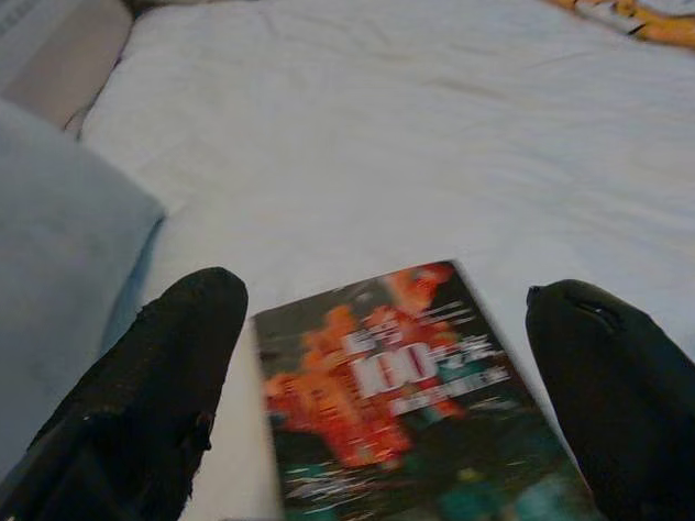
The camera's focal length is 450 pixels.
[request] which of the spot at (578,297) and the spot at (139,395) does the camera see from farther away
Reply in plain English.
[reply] It would be the spot at (578,297).
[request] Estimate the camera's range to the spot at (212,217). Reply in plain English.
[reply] 40.5 centimetres from the camera.
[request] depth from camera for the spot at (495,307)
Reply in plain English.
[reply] 31.2 centimetres, roughly.
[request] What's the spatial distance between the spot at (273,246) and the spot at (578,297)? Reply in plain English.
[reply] About 30.7 centimetres, straight-line.
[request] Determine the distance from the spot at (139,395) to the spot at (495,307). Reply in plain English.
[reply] Looks like 28.4 centimetres.
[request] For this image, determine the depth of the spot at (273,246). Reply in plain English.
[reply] About 37.1 centimetres from the camera.
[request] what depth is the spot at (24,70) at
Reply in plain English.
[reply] 52.6 centimetres.
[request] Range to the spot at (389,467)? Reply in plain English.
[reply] It's about 23.1 centimetres away.
